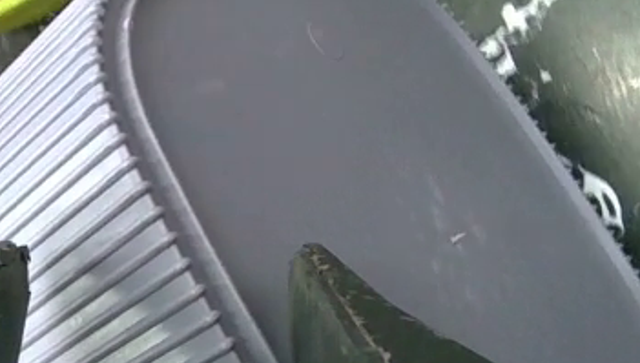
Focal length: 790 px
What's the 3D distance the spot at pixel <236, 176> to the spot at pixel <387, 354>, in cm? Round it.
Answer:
8 cm
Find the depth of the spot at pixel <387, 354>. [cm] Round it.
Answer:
9 cm
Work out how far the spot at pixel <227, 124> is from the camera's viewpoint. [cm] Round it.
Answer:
17 cm
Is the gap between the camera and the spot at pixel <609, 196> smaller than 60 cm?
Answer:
Yes
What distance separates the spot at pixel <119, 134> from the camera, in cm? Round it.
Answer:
15 cm
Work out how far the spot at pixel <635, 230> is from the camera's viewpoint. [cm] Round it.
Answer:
35 cm
